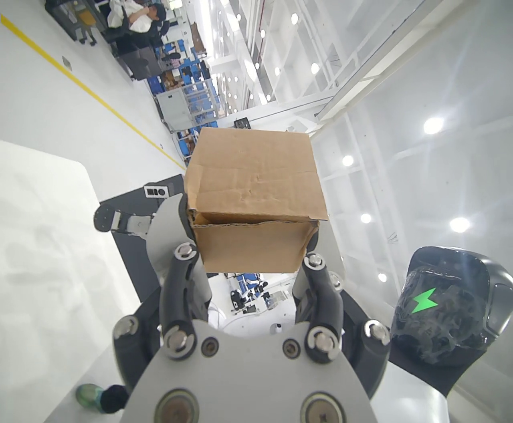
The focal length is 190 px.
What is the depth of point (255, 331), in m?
0.545
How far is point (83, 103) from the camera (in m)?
1.961
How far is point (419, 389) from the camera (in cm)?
26.2
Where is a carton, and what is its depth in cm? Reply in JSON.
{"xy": [252, 179], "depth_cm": 10.6}
